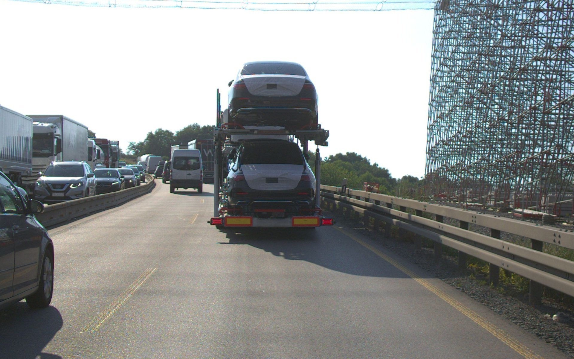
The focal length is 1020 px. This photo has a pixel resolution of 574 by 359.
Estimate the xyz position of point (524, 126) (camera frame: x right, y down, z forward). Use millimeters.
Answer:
(11403, -2313, 48794)

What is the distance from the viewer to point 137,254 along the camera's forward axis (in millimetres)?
17393

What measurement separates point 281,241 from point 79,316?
35.3 ft

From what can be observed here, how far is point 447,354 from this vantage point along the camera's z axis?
8426 mm

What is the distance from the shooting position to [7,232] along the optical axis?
8982 millimetres

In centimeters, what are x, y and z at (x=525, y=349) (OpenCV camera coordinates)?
(203, 146, 867)

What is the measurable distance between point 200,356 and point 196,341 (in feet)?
2.68

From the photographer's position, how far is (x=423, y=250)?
19.0 m

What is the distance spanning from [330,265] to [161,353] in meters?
7.76

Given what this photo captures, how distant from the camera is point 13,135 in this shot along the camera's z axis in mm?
38200

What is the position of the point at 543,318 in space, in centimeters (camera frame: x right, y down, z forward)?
(260, 142, 1029)

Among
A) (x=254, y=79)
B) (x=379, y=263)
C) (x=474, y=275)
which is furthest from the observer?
(x=254, y=79)

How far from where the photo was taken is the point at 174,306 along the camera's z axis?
11092 millimetres

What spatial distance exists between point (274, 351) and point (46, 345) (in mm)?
1929

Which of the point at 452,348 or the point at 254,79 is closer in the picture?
the point at 452,348

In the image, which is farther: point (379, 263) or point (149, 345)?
point (379, 263)

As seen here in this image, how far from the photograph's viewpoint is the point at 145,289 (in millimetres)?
12592

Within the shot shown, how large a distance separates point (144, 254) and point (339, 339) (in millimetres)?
8838

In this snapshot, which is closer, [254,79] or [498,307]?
[498,307]

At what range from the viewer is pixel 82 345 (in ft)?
28.6

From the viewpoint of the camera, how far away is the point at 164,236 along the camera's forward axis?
70.4 ft

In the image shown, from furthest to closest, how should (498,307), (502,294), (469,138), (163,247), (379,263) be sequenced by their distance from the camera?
(469,138)
(163,247)
(379,263)
(502,294)
(498,307)

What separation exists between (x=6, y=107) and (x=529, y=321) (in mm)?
29984
